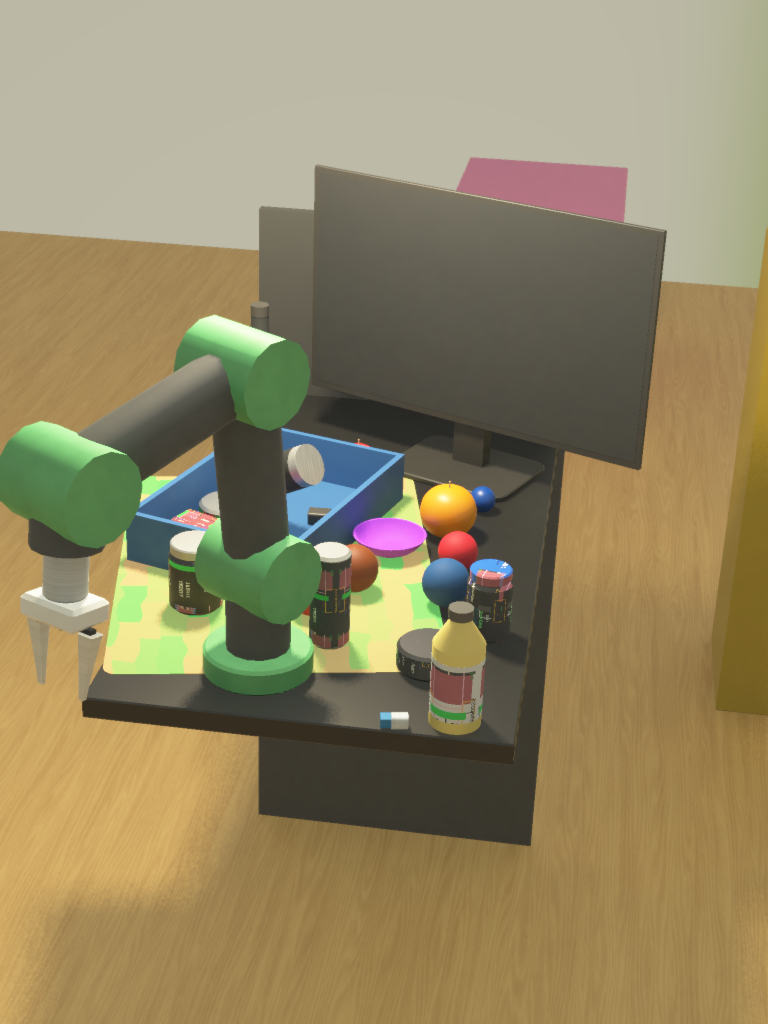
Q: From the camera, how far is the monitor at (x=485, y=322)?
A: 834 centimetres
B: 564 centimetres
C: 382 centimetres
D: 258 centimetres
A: D
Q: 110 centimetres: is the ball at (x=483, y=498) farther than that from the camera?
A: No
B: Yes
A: B
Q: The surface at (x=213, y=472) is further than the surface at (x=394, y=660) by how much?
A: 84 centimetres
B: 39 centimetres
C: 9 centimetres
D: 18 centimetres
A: B
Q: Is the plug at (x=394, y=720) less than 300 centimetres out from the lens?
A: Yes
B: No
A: A
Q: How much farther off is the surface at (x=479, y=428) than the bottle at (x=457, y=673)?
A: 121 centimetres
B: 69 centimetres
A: B
